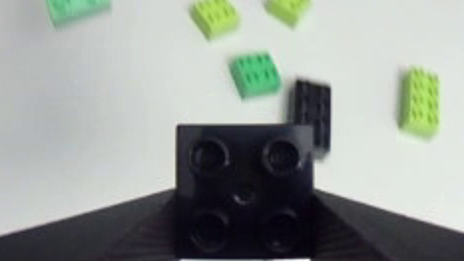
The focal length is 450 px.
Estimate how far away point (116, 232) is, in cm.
6.2
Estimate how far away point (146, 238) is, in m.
0.072
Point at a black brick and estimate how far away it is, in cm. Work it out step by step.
Position in the image: (251, 176)
Opposite edges: (176, 192), (313, 192)
Apparent span = 313 - 176 = 137 px
Real span ≈ 3.1 cm
Depth = focal length · real span / apparent span = 450 · 3.1 / 137 = 10.2 cm
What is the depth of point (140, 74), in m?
0.361
